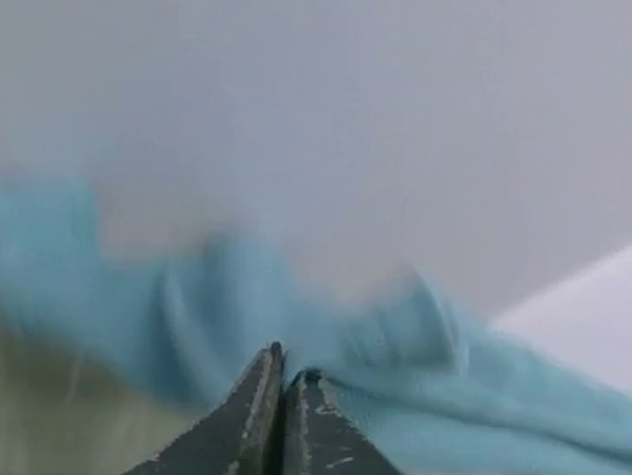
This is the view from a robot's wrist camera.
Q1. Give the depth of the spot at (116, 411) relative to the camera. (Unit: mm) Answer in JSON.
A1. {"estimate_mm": 607}

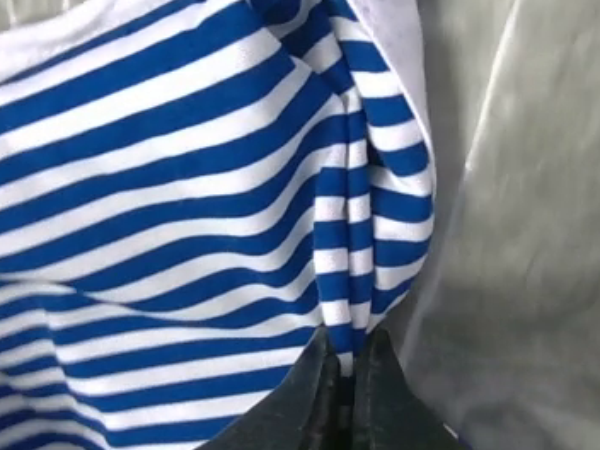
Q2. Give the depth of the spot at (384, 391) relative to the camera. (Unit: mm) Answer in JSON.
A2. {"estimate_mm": 101}

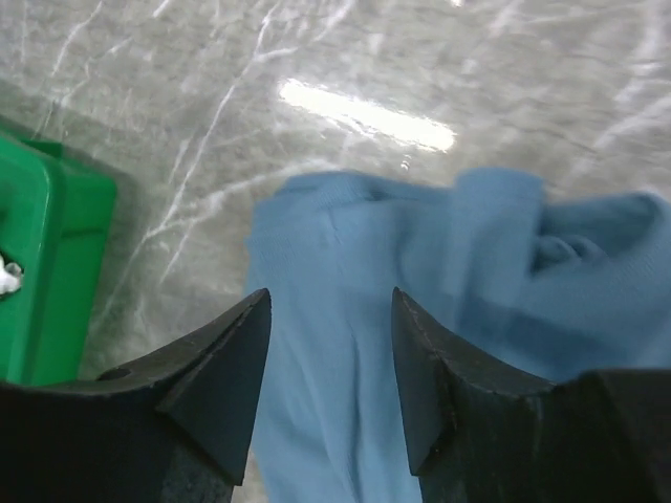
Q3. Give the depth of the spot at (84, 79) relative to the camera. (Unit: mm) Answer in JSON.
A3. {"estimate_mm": 300}

